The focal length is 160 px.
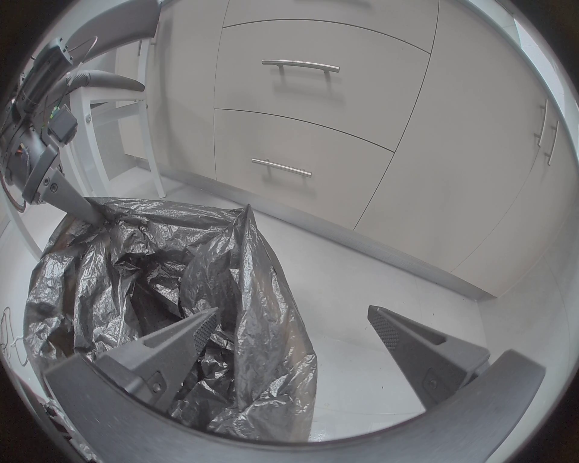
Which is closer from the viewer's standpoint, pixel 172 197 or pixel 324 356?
pixel 324 356

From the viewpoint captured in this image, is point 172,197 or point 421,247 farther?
point 172,197

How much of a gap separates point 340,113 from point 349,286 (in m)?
0.43

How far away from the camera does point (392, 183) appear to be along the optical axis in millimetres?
304

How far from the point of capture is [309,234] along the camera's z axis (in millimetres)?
546

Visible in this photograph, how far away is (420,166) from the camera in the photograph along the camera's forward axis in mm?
257

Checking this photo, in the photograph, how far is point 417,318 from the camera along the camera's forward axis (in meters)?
0.36

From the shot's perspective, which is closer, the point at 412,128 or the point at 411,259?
the point at 412,128

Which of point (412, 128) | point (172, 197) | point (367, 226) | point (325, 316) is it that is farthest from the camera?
point (172, 197)

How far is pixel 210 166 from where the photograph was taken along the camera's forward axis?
455 mm

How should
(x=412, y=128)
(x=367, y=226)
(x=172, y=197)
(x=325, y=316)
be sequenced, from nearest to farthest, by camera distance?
(x=412, y=128) < (x=325, y=316) < (x=367, y=226) < (x=172, y=197)

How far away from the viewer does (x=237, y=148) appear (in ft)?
1.27

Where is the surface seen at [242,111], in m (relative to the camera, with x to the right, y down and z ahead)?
(-0.117, -0.297, 0.317)

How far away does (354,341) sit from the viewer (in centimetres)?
30.5

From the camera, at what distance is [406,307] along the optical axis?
38.8 centimetres

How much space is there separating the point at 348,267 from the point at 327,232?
13.9 centimetres

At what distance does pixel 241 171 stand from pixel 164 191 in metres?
0.40

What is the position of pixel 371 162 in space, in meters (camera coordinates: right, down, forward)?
(0.175, -0.150, 0.298)

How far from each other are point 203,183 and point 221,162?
233 millimetres

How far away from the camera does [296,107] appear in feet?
0.92

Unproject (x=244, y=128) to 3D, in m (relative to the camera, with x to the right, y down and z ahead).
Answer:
(-0.115, -0.261, 0.343)

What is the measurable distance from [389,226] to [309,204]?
0.730 ft

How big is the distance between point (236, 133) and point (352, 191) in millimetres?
333
